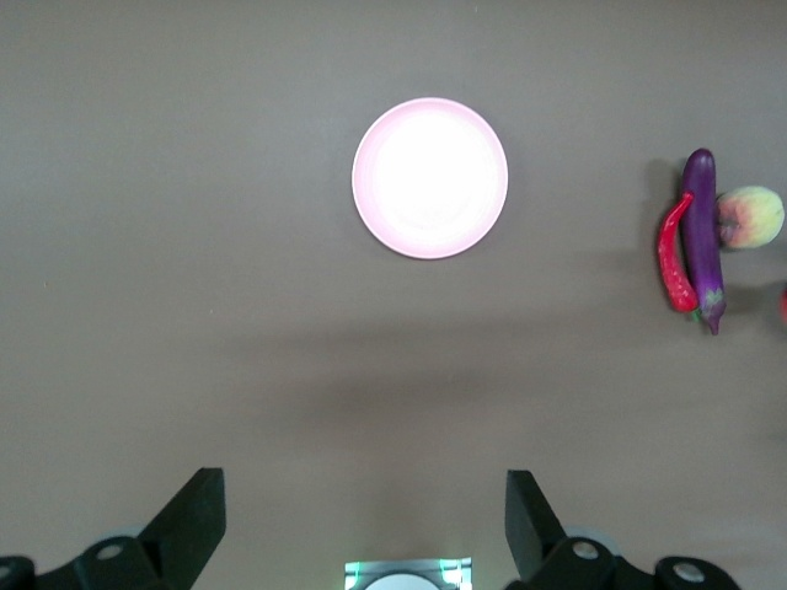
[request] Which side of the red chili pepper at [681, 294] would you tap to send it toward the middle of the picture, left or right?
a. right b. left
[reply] a. right
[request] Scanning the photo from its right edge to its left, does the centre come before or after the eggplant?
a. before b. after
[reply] b. after
